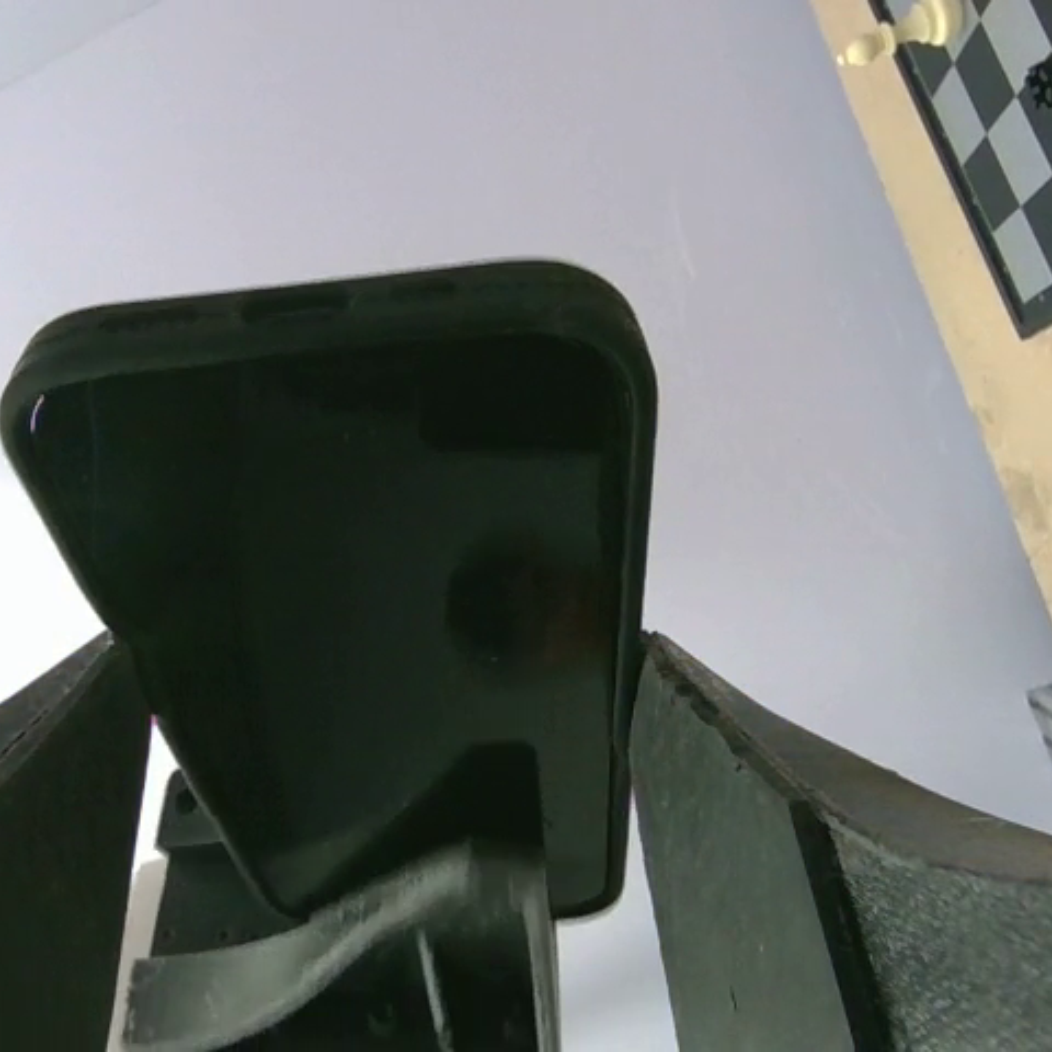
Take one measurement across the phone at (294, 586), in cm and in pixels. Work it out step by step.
True size ≈ 7.2 cm
Edge pixels: (83, 585), (641, 590)
Apparent size = √((641 - 83)² + (590 - 585)²) = 558 px
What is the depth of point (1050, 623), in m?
0.66
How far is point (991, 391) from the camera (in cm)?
56.4
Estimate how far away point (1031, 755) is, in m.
0.67
